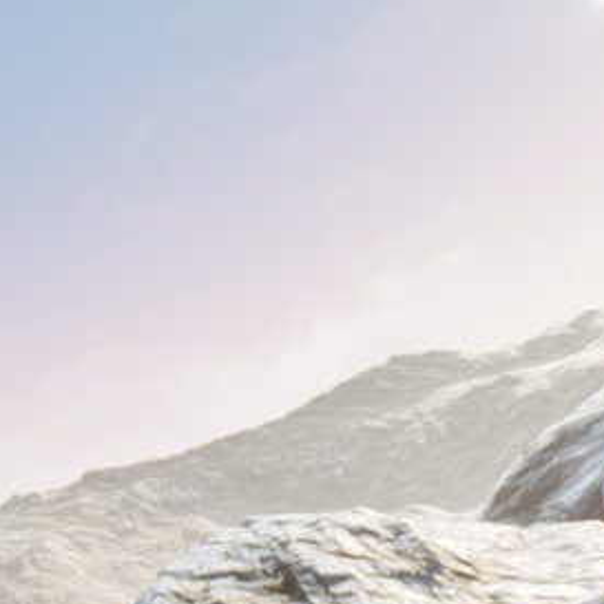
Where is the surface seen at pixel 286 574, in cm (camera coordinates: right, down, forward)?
(-86, 765, 2226)

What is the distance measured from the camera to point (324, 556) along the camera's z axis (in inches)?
909

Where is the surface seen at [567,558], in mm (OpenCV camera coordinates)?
(7195, 7112, 23841)

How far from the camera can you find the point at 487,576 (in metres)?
22.8

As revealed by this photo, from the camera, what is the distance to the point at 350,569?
71.8 feet

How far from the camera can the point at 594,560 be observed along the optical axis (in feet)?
75.1

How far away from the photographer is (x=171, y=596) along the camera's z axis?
2152 cm

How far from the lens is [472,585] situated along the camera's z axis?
72.2 feet

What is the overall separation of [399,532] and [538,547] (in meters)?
4.83

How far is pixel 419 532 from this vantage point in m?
24.8

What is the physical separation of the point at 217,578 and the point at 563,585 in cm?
940

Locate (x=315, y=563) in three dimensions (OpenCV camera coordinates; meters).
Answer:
(-0.03, 7.27, 22.23)

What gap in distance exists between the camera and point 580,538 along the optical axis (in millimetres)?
25644

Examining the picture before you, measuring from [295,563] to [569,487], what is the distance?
15.9 m

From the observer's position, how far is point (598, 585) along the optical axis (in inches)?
829
